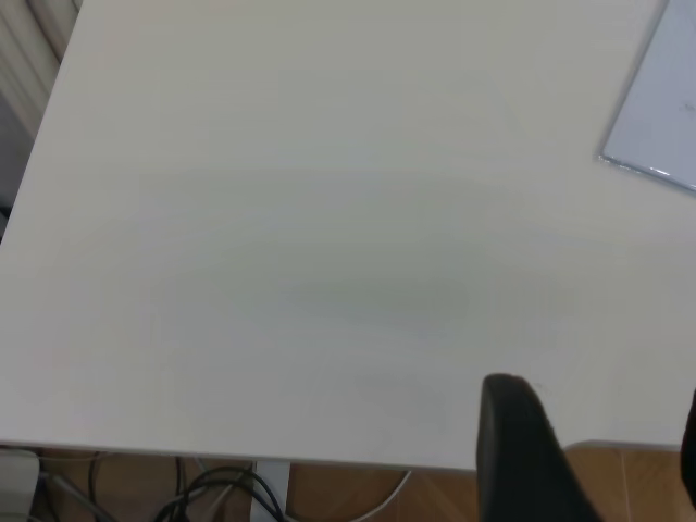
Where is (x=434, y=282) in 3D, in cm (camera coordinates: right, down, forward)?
(6.0, 1.0, 50.7)

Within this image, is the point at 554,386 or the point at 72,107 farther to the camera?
the point at 72,107

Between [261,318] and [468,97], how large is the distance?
263mm

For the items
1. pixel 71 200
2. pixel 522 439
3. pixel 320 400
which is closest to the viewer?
pixel 522 439

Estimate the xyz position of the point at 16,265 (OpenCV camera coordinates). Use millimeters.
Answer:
(-262, -2, 520)

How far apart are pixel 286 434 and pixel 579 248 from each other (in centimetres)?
26.1

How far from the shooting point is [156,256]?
1.710ft

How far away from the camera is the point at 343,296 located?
0.503 metres

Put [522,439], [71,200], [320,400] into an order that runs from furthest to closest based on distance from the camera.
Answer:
[71,200], [320,400], [522,439]

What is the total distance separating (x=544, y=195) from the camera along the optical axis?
1.758 feet

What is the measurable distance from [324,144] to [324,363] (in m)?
0.192

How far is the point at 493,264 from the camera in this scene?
0.512 m

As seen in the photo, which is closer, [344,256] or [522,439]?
[522,439]

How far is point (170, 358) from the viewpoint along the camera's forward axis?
1.593 feet

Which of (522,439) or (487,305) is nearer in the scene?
(522,439)

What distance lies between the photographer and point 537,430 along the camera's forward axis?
103mm

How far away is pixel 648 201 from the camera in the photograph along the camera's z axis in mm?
531

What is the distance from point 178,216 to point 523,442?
18.56 inches

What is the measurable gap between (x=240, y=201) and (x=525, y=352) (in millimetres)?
251

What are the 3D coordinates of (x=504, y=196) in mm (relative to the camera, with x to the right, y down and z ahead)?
(119, -58, 536)

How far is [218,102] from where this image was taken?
0.582 m

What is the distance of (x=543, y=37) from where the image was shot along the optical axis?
60.3 centimetres

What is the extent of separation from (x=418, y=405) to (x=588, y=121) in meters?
0.284
